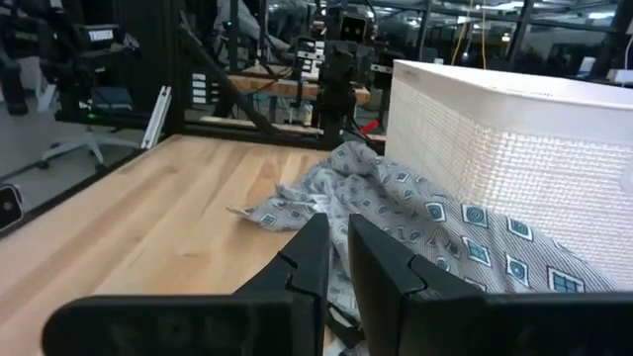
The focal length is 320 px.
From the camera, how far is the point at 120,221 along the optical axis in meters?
0.407

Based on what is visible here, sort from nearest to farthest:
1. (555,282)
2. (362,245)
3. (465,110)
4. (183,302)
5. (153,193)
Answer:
(183,302) → (362,245) → (555,282) → (465,110) → (153,193)

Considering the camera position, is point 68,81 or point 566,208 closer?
point 566,208

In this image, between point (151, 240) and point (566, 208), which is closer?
point (566, 208)

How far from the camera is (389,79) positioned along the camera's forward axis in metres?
0.572

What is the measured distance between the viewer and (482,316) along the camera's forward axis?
3.9 centimetres

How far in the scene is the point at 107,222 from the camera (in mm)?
402

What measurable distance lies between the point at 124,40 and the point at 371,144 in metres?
0.706

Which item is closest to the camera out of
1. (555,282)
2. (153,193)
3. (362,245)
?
(362,245)

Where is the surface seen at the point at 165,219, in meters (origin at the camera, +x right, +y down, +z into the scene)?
(-0.197, 0.055, 0.422)

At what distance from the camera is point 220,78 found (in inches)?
27.96

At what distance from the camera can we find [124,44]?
2.772 ft

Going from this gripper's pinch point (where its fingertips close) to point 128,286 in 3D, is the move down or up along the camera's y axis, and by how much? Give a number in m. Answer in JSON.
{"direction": "down", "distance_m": 0.087}

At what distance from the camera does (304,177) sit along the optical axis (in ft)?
1.850

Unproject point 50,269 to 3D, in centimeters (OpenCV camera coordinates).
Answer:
(-26.5, 9.2, 31.9)

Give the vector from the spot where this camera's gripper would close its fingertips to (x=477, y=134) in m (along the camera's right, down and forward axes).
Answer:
(0.107, -0.049, 0.123)

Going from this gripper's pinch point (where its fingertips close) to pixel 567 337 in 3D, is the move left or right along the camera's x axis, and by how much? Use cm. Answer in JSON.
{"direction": "right", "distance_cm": 1.8}

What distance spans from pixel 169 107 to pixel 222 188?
32.3cm

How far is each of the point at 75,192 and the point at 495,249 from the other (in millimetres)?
528

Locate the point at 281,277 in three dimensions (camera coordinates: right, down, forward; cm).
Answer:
(-0.7, 2.0, 6.4)

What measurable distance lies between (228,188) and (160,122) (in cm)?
28.8

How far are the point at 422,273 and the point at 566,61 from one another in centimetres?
511.2

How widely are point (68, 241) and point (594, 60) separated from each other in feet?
16.967

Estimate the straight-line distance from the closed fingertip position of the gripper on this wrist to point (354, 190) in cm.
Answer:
33.0

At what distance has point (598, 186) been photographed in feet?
0.735

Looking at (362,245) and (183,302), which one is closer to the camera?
(183,302)

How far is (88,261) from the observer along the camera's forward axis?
1.097 feet
